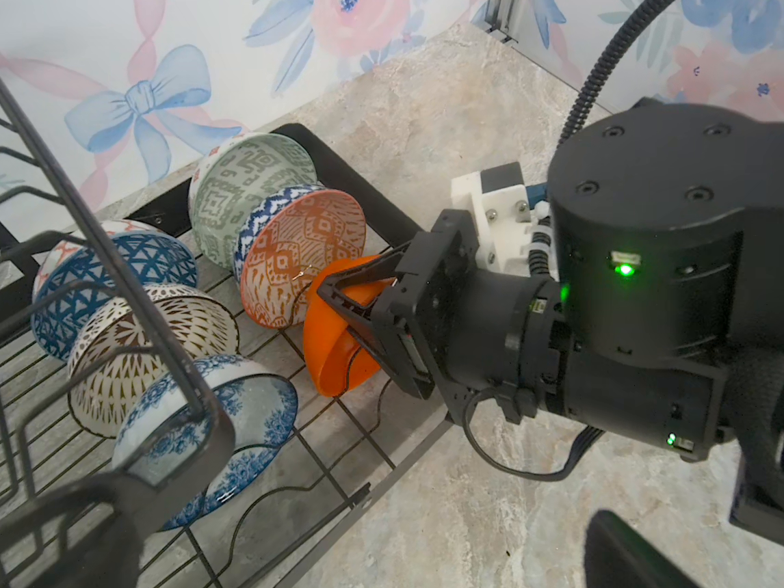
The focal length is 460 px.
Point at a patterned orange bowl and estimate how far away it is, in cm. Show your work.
Location: (306, 229)
Opposite edges: (242, 305), (343, 191)
Size in pixels = √((343 − 242)² + (305 − 191)²) = 152 px
True size ≈ 11.1 cm
Depth = focal length × true size ÷ size in pixels = 460 × 11.1 ÷ 152 = 33.6 cm
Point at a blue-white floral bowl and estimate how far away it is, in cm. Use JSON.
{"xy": [228, 368], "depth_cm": 27.2}
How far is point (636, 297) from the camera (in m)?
0.129
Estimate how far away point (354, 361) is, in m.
0.339
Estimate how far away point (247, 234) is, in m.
0.332
